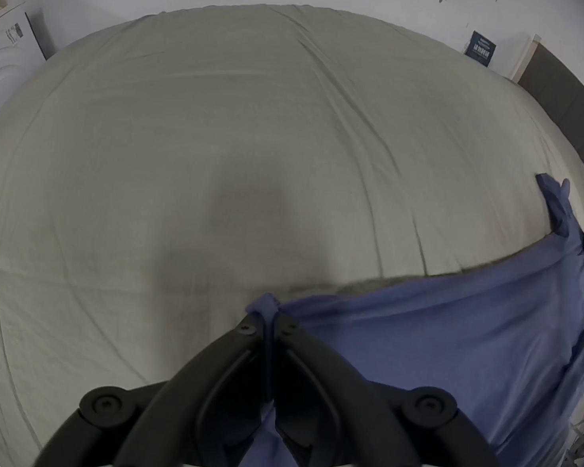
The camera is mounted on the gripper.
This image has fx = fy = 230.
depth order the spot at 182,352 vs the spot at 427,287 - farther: the spot at 427,287
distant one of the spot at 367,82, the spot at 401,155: the spot at 367,82
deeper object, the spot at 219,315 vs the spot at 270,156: the spot at 270,156
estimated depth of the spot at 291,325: 93 mm
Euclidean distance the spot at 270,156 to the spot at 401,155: 115 mm
